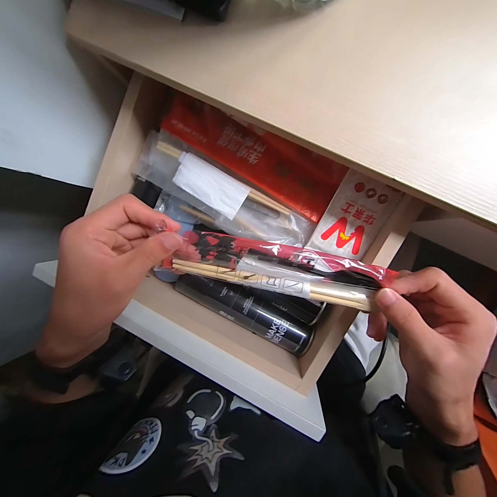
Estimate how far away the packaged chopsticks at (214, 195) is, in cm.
27.5
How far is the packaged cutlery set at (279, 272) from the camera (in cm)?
18.9
